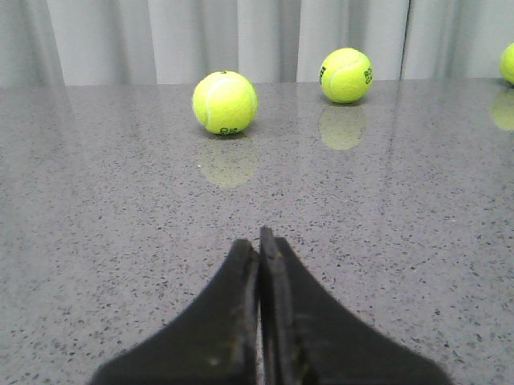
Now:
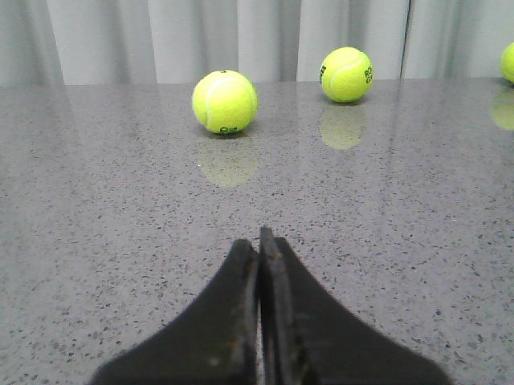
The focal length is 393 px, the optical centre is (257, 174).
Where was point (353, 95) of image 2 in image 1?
[353, 96]
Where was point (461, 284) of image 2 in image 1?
[460, 284]
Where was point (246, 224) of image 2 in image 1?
[246, 225]
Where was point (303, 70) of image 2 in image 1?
[303, 71]
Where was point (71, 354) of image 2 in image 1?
[72, 354]
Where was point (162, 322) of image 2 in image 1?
[163, 321]
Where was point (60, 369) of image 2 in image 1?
[61, 368]
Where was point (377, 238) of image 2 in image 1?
[377, 238]
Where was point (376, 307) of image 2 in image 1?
[375, 307]
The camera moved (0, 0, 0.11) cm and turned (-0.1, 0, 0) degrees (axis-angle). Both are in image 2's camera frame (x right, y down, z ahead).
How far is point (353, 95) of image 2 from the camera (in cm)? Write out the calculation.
Match in image 1: (353, 96)
Lens distortion: small
With the camera's turn undone = (353, 96) rotated by (0.1, 0, 0) degrees = (353, 95)
Shift in x = 353 − 353 = 0 px, too small to triangulate
Estimated depth ≈ 50.4 cm
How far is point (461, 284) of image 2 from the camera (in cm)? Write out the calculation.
Match in image 1: (460, 284)
Lens distortion: small
With the camera's turn undone = (460, 284) rotated by (0.1, 0, 0) degrees = (460, 283)
Shift in x = 460 − 461 = -1 px, too small to triangulate
Estimated depth ≈ 21.1 cm
